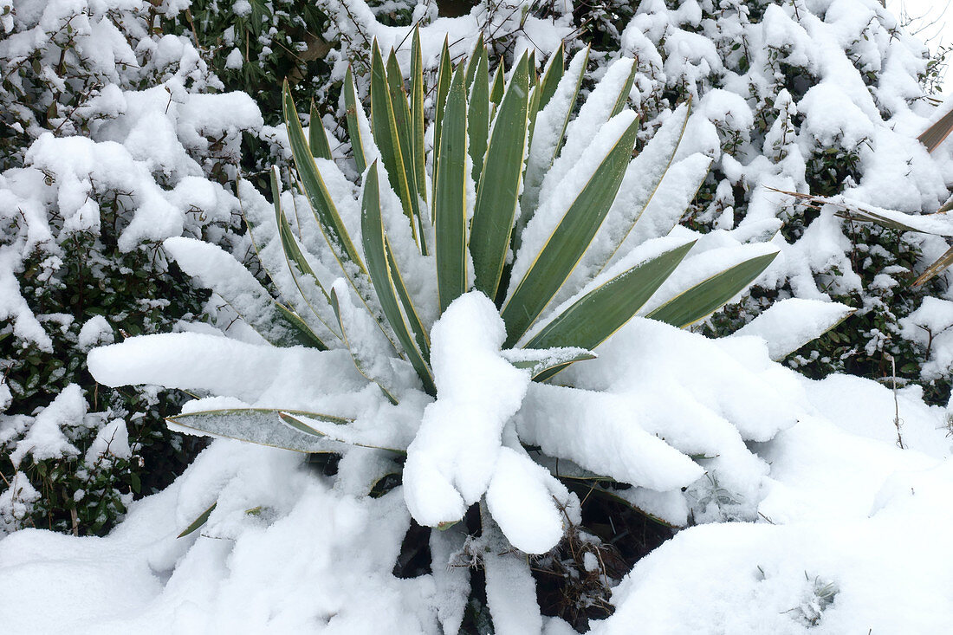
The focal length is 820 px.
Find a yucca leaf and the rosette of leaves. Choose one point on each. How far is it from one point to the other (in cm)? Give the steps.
Yucca leaf: at (453, 197), depth ≈ 111.8 cm
Rosette of leaves: at (467, 299), depth ≈ 114.7 cm
Difference in the image plane ≈ 14.0 cm
Depth difference = 114.7 − 111.8 = 2.9 cm
Straight-line distance = √(difference in the image plane² + depth difference²) = √(14.0² + 2.9²) = 14.3 cm
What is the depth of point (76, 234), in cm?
151.9
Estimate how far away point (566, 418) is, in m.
1.125
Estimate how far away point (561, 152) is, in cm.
130.1
